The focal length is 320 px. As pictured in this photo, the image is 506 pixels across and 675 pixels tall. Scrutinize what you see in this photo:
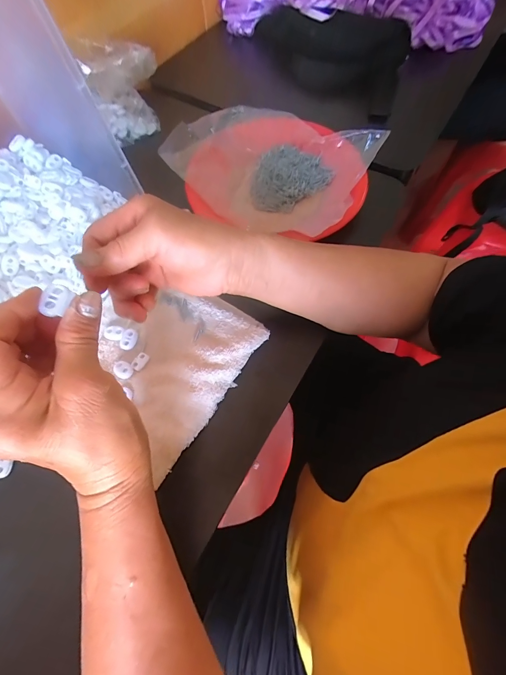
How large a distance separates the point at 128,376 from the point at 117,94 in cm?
43.0

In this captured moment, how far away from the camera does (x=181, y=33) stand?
67.3 centimetres

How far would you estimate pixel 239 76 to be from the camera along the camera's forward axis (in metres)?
0.65

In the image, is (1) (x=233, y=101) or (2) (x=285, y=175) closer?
(2) (x=285, y=175)

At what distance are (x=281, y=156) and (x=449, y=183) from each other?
92.8cm

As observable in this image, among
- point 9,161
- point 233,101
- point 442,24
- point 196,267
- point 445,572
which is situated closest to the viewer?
point 445,572

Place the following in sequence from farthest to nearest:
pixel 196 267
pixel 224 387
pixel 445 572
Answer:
pixel 224 387 > pixel 196 267 > pixel 445 572

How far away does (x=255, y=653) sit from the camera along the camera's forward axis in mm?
386

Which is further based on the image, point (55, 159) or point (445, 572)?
point (55, 159)

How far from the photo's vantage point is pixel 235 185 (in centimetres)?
41.2

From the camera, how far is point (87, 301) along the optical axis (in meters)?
0.19

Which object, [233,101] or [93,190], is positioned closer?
[93,190]

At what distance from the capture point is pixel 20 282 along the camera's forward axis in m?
0.34

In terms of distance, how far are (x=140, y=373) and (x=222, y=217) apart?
0.742 ft

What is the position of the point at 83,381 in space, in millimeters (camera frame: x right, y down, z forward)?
(-91, 23, 170)

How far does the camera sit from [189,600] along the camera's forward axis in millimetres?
233

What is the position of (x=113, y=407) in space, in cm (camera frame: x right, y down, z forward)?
(-8.1, 4.0, 18.4)

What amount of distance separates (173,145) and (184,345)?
26.7 cm

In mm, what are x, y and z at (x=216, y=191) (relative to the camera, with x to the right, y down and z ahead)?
(-48, -189, 407)

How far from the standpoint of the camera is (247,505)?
611 millimetres

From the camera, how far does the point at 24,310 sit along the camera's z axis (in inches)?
6.95

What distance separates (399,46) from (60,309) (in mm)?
676

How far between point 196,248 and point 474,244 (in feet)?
2.67
